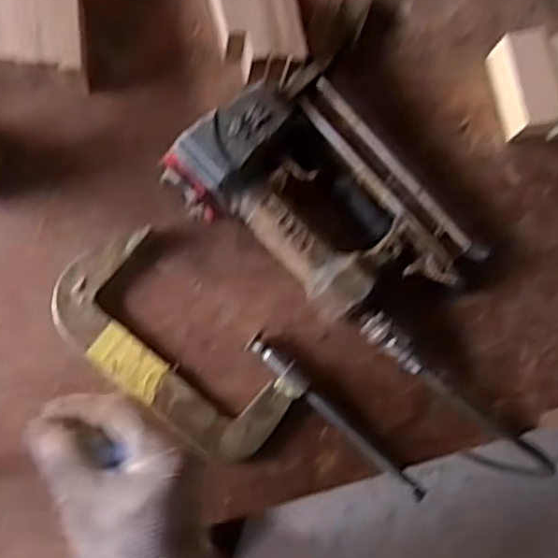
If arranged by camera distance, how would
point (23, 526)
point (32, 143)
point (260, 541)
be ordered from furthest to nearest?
point (260, 541) > point (32, 143) > point (23, 526)

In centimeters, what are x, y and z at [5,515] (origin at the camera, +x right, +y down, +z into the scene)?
(-21.4, 18.6, 50.5)

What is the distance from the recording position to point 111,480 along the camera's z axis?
1.228 ft

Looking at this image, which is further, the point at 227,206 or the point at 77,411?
the point at 227,206

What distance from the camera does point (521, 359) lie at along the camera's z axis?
58.3cm

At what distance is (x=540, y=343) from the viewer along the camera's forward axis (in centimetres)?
58.9

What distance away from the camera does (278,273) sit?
56.6 centimetres

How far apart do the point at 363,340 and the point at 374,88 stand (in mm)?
229

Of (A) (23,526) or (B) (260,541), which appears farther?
(B) (260,541)

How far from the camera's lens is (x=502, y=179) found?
616 millimetres

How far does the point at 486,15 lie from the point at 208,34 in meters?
0.26

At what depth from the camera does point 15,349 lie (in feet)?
1.72

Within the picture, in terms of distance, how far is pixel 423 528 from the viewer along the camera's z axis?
1272 mm

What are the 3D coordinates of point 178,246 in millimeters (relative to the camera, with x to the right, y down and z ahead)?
(-82, -25, 556)

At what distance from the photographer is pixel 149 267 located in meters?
0.55

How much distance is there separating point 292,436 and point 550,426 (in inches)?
38.23

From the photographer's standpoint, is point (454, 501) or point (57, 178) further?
point (454, 501)

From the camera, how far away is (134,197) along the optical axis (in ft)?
1.86

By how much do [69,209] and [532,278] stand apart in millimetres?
411

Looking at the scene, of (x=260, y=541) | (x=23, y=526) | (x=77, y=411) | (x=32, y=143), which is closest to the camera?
(x=77, y=411)

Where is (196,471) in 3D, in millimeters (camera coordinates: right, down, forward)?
(-51, 120, 398)

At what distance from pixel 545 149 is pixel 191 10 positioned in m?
0.34

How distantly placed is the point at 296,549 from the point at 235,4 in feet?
3.27
